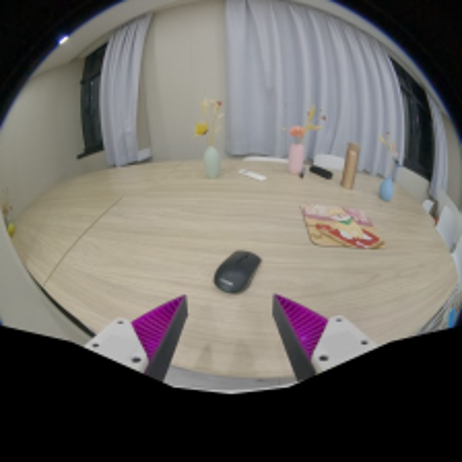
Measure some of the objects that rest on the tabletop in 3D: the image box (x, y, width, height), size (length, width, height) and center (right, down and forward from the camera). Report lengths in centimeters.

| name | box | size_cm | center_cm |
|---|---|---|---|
| black computer mouse | [214, 252, 48, 41] | [8.8, 5.3, 3.0] | [1.3, 7.6, 31.7] |

